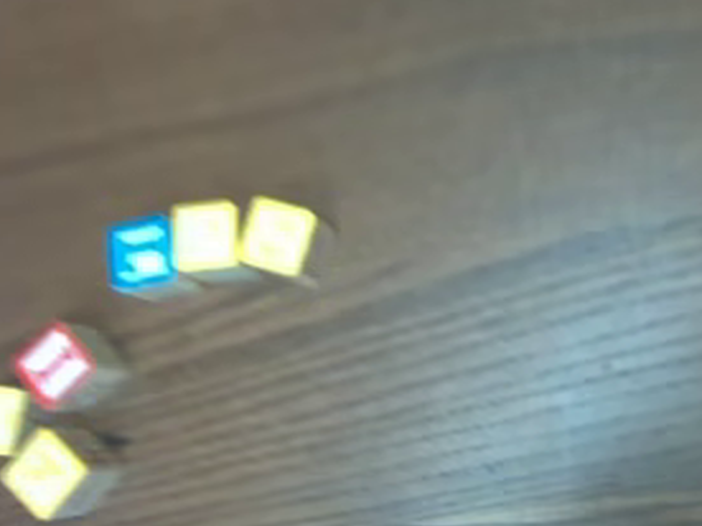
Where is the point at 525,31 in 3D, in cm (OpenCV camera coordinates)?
(8.6, -11.3, 39.6)

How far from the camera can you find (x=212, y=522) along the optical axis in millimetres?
394

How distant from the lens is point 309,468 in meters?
0.385

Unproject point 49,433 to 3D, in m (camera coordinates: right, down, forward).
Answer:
(-0.132, 0.077, 0.396)

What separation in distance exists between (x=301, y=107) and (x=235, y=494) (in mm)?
189

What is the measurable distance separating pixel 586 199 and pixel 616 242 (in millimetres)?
25

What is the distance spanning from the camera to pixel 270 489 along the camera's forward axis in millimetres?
389

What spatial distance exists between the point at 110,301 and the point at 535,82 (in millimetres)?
236

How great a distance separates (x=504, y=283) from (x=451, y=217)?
0.135 ft

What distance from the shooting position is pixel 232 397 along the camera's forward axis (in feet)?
1.326

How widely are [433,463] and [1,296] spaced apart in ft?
0.792

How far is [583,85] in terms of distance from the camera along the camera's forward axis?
38.1 centimetres

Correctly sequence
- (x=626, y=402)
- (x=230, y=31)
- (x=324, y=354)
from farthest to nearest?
(x=230, y=31)
(x=324, y=354)
(x=626, y=402)

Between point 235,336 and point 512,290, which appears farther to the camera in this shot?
point 235,336

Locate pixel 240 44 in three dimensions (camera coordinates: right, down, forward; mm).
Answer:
(-54, -113, 444)

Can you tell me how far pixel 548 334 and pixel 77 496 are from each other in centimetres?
22.4

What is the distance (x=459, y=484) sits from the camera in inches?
14.24

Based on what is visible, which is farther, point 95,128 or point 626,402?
point 95,128

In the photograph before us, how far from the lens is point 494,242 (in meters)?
0.379

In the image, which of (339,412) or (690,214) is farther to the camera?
(339,412)

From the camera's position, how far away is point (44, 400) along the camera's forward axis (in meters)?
0.400

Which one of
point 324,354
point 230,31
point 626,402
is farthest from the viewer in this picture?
point 230,31

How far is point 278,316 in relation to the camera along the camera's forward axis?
0.406 metres
